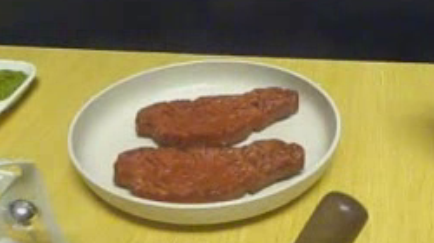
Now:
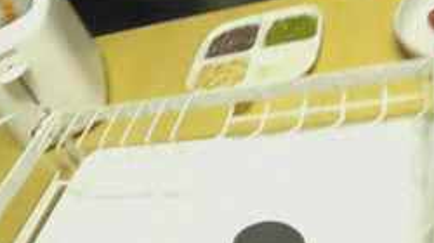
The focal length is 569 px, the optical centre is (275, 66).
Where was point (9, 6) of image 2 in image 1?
out of view
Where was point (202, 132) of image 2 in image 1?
out of view
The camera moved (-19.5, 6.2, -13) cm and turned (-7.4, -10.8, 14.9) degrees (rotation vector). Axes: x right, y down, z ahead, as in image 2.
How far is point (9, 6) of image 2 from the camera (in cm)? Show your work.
Same point in image 1: out of view, so can't triangulate
Depth by eye: about 61.7 cm
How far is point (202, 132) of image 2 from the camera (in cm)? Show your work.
Same point in image 1: out of view, so can't triangulate
Depth by eye: about 56.5 cm
